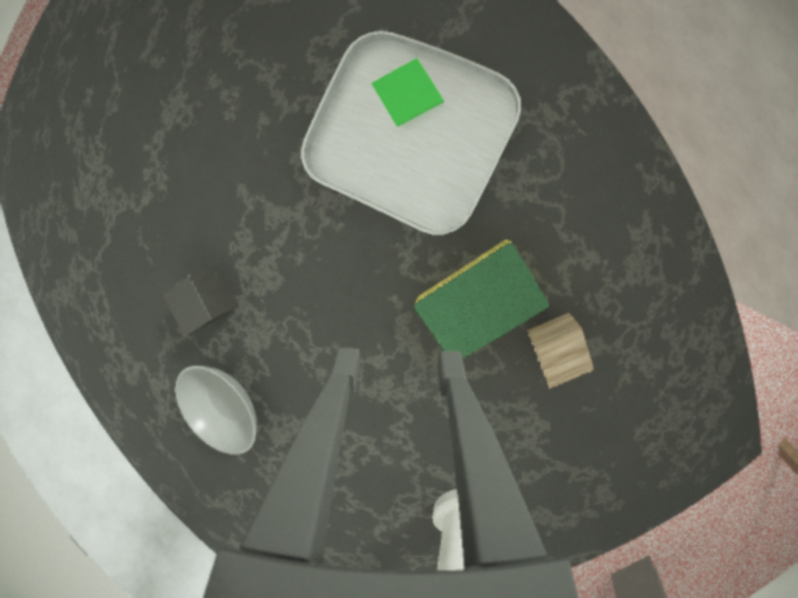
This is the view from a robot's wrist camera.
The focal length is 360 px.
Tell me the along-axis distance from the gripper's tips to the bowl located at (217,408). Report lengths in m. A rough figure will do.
About 0.19 m along the axis.
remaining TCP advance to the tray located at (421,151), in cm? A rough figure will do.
Estimated 21 cm.
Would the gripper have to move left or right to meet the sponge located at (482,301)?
Hmm, right.
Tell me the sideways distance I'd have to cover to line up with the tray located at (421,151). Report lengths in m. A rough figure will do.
My estimate is 0.02 m right.
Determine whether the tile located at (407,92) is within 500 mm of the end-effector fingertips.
Yes
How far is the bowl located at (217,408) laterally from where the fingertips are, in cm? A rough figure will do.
That's 26 cm left.
